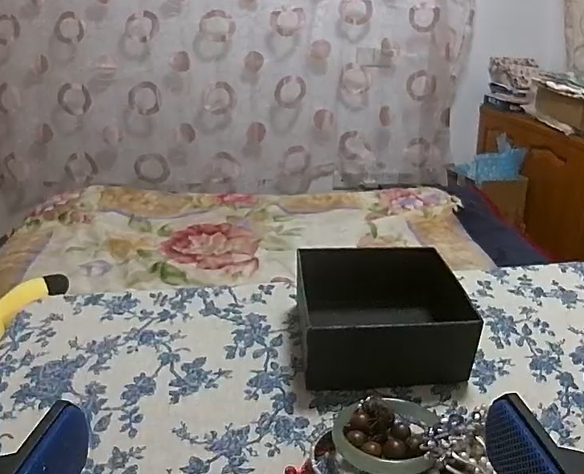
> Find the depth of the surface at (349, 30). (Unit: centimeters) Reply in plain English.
It's about 208.8 centimeters away.
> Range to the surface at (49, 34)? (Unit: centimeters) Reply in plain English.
Close to 186.6 centimeters.
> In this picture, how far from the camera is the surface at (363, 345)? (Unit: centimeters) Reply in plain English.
33.1 centimeters or so.
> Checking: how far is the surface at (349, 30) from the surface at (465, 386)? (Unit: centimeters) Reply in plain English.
About 203.5 centimeters, straight-line.
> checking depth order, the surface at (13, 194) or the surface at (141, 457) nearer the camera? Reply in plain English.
I'd say the surface at (141, 457).
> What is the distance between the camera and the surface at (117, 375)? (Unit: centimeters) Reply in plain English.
35.8 centimeters.
